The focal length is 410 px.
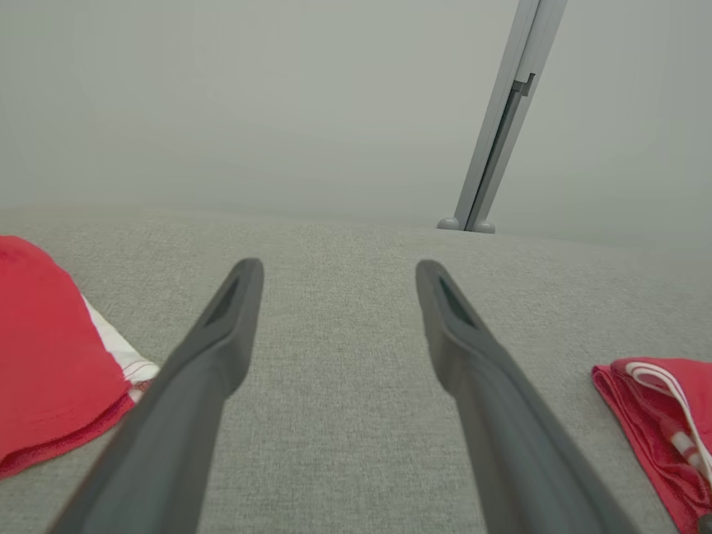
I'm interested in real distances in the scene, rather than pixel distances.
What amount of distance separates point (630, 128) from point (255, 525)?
782 millimetres

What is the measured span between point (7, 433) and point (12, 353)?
0.176 ft

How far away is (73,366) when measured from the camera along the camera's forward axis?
21.1cm

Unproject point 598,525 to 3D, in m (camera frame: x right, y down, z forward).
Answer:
(0.031, 0.033, 0.052)

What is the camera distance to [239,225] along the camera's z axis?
0.387m

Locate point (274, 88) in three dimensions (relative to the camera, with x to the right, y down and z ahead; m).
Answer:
(-0.124, -0.273, 0.602)

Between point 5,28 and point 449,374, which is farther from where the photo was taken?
point 5,28

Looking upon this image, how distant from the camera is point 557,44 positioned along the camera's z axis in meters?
0.587

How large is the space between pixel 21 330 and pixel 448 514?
24.9cm

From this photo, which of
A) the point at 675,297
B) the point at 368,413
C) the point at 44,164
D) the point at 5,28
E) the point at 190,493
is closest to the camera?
the point at 190,493

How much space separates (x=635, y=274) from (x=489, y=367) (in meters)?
0.413

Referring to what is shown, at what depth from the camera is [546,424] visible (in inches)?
2.53

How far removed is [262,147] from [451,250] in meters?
0.401

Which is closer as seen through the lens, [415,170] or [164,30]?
[164,30]

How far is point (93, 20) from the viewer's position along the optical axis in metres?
0.535

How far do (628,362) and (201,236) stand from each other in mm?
332

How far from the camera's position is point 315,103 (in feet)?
2.024

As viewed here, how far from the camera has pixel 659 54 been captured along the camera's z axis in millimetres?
598

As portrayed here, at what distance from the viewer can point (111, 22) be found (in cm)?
53.8

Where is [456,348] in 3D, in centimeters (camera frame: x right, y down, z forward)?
(1.9, 1.5, 7.8)

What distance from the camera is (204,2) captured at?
1.747 feet

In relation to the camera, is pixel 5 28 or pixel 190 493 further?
pixel 5 28

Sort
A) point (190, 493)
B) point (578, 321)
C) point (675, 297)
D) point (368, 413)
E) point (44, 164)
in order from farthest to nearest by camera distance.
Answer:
1. point (44, 164)
2. point (675, 297)
3. point (578, 321)
4. point (368, 413)
5. point (190, 493)
